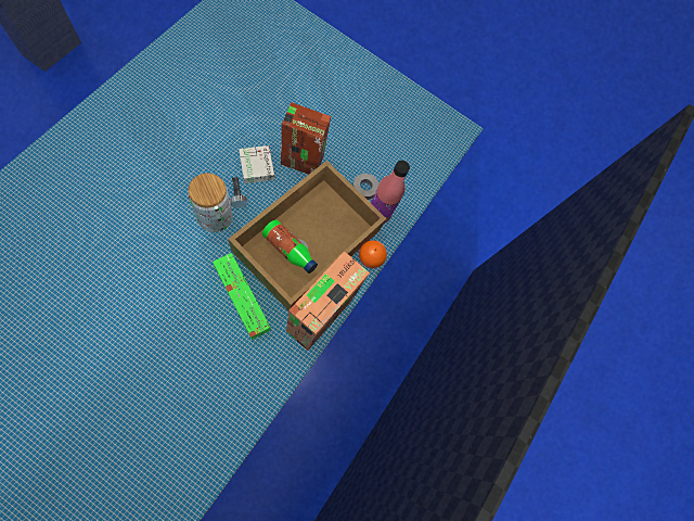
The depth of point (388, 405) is 176 centimeters.
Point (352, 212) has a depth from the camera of 119 centimeters.
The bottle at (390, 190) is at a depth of 104 centimeters.
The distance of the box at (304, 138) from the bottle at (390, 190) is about 23 centimeters.
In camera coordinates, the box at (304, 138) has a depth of 107 centimeters.
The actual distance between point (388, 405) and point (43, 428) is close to 113 centimeters.
